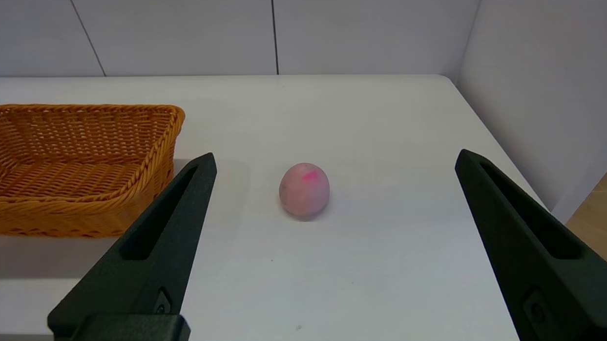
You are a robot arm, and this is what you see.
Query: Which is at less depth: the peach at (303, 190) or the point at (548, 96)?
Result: It's the peach at (303, 190).
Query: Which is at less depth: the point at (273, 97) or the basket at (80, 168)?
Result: It's the basket at (80, 168).
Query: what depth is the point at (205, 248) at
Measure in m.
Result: It's 0.330 m away.
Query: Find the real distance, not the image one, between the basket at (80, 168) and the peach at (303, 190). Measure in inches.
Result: The distance is about 12.7 in.
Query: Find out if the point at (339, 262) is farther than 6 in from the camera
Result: yes
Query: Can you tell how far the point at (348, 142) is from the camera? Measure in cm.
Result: Close to 47.8 cm.
